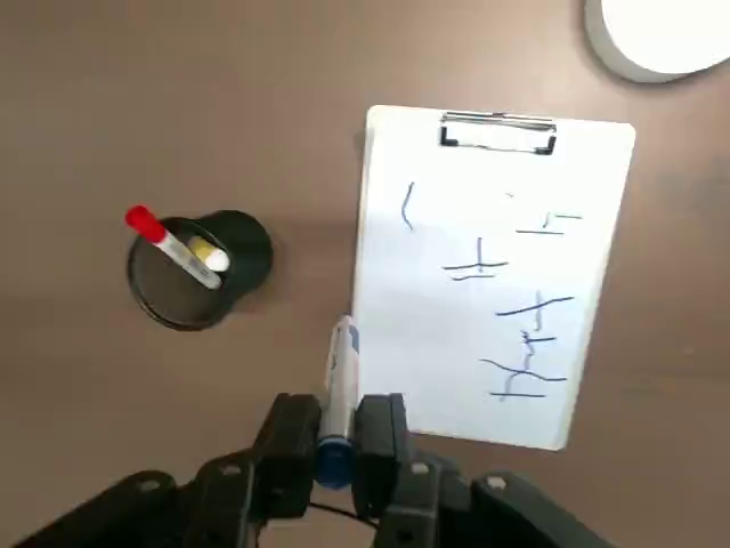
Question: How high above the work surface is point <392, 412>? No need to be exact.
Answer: It's 28 cm up.

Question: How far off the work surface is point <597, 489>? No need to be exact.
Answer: Its height is 0 cm.

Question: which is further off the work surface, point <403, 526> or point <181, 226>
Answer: It's point <403, 526>.

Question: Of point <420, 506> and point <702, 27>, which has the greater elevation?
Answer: It's point <420, 506>.

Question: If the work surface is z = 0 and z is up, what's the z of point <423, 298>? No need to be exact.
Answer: Its height is 0 cm.

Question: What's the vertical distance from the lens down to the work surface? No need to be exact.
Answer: It's 40 cm up.

